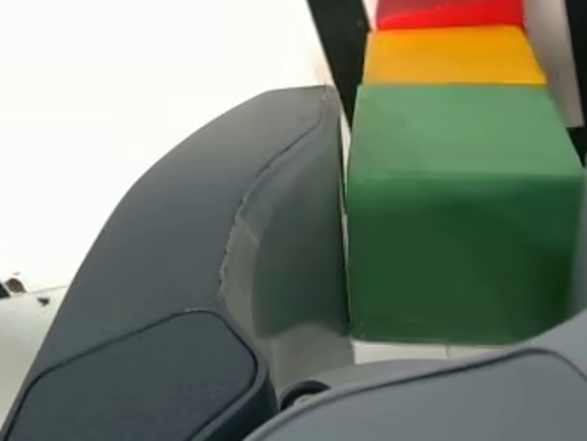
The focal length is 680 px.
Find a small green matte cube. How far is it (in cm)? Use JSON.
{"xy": [465, 176], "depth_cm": 11.2}
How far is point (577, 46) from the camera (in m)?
0.224
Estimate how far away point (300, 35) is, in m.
0.231
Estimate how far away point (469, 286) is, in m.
0.119
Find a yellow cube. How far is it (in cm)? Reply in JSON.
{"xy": [450, 54], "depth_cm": 16.2}
